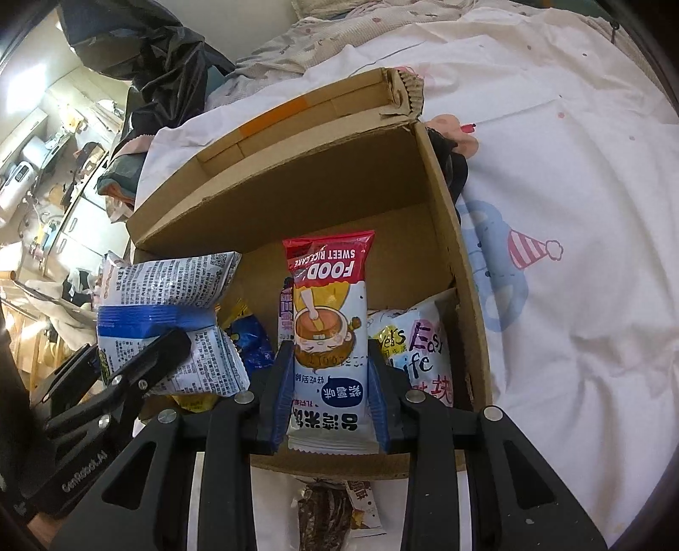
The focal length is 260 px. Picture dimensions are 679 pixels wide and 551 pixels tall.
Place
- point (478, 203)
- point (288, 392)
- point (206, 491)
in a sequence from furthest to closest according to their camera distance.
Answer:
point (478, 203)
point (288, 392)
point (206, 491)

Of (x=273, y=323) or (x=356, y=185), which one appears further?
(x=273, y=323)

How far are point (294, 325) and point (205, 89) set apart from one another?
31.12 inches

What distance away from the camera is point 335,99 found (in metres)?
0.26

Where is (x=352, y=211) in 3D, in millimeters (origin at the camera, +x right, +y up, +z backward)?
(20, 60, -218)

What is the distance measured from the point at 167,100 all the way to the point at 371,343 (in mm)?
816

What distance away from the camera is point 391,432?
0.218 feet

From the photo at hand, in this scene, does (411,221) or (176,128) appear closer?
(411,221)

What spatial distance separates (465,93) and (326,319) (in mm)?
375

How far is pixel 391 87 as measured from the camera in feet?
0.72

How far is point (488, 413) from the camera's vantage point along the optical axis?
0.210 feet

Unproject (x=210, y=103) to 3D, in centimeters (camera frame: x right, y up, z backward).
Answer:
(-38.6, 58.3, -63.9)

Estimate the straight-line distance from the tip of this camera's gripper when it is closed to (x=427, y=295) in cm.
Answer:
10.7

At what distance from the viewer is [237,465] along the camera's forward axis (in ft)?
0.16

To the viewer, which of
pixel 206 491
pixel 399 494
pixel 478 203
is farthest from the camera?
pixel 478 203

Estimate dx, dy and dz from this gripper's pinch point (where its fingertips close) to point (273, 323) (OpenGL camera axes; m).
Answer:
(-0.055, -0.003, -0.118)

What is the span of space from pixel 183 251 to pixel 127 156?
0.41m

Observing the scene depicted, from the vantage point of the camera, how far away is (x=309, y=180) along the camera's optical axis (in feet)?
0.56

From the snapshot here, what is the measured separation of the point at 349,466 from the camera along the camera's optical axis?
0.368ft

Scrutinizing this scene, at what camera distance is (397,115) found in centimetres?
13.7

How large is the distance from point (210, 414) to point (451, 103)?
0.40 m

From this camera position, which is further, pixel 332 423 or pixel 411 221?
pixel 411 221

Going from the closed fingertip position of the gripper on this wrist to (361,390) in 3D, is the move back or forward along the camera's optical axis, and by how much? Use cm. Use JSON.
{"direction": "back", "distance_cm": 3.0}

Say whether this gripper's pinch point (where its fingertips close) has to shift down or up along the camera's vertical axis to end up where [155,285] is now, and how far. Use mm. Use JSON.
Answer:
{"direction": "up", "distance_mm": 35}

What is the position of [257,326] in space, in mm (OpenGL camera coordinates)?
(-66, -41, -234)

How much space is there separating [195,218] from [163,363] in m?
0.13

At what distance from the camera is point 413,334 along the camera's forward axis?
0.14 metres
